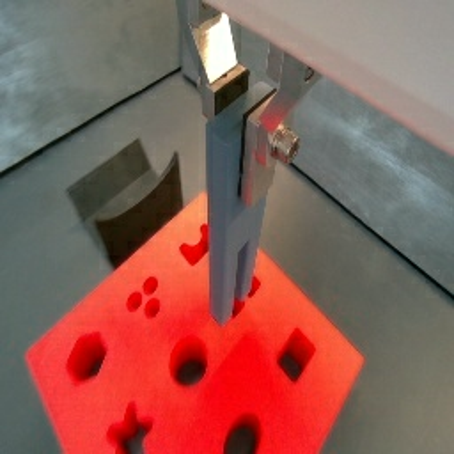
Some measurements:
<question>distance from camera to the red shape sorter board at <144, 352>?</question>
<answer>The estimated depth of the red shape sorter board at <144, 352> from the camera is 26.2 cm.</answer>
